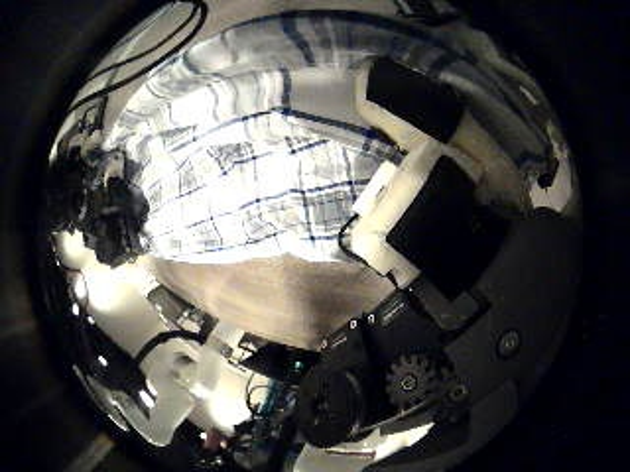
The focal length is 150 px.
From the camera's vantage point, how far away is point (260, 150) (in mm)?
89

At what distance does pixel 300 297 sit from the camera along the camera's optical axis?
6.86 inches

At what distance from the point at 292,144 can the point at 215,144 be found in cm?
6.2

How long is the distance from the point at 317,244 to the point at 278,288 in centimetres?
10.5

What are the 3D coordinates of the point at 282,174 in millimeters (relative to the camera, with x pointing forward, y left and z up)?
(90, 17, 37)

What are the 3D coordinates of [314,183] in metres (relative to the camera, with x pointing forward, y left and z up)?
(0.087, -0.003, 0.029)

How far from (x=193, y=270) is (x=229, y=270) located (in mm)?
111

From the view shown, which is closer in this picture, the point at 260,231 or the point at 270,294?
the point at 260,231

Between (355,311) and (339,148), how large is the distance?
0.174 metres

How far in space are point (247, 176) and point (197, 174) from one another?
54 millimetres

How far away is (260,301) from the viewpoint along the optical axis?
0.671ft

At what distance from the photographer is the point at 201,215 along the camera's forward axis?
11.8 centimetres

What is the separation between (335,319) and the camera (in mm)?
182

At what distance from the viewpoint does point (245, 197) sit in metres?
0.103

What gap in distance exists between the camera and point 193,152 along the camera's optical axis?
0.311 feet

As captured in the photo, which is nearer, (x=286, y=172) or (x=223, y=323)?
(x=286, y=172)

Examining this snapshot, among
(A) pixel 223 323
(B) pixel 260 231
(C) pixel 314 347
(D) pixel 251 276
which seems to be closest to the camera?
(B) pixel 260 231

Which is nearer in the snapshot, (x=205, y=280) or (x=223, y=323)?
(x=205, y=280)

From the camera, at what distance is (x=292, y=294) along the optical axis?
174 millimetres

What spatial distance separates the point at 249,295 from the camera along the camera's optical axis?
0.206m

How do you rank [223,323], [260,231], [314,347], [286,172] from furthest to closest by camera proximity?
[223,323], [314,347], [260,231], [286,172]

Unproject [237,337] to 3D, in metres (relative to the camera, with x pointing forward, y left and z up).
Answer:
(0.390, 0.235, -0.343)

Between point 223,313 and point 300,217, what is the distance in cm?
33.9
